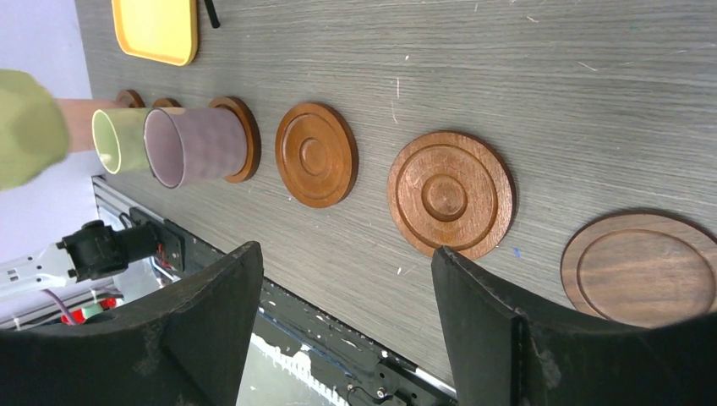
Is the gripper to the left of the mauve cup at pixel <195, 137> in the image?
no
